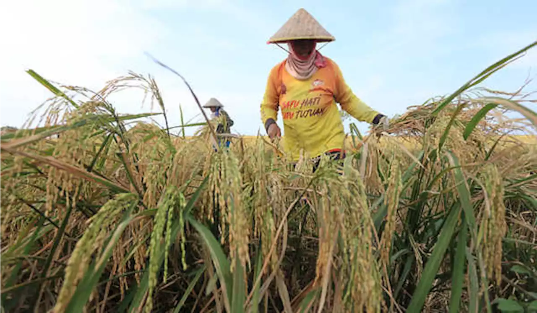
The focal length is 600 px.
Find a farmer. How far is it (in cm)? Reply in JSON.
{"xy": [310, 94], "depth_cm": 365.8}
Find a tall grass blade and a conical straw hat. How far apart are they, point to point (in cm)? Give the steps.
Tall grass blade: at (50, 87), depth: about 193.9 cm
Conical straw hat: at (301, 29), depth: about 365.6 cm
Gap in the image plane: about 105.4 cm
Depth gap = 365.6 - 193.9 = 171.7 cm
Straight-line distance = sqrt(gap in the image plane^2 + depth gap^2) = sqrt(105.4^2 + 171.7^2) = 201.5 cm
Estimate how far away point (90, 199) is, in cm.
189.2
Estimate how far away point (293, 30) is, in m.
3.658
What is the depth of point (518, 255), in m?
1.935
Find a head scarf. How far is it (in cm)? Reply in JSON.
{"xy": [304, 63], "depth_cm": 368.5}
